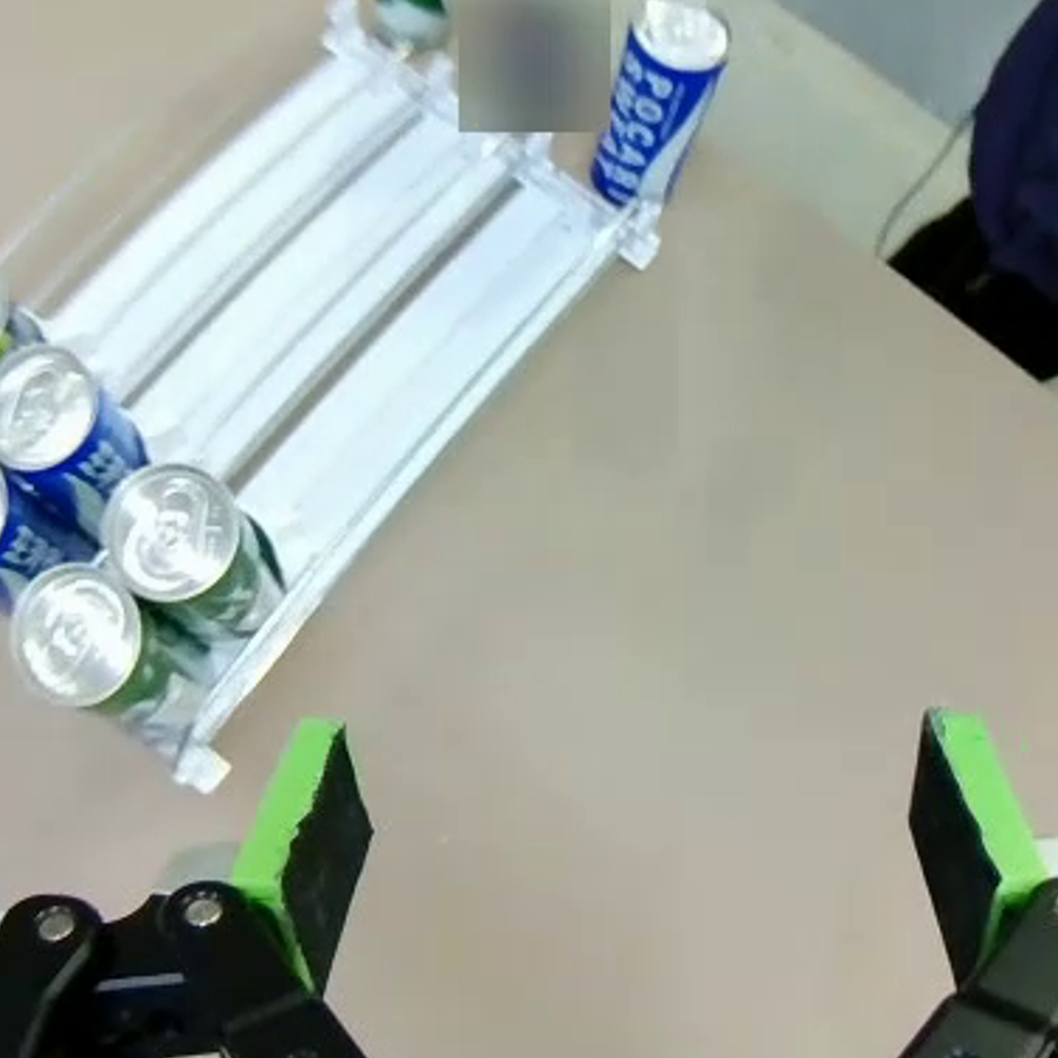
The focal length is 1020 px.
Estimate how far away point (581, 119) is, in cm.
56.9
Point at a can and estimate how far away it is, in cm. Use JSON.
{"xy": [676, 52], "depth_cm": 47.3}
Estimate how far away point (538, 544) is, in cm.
50.6
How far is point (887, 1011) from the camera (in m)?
0.456
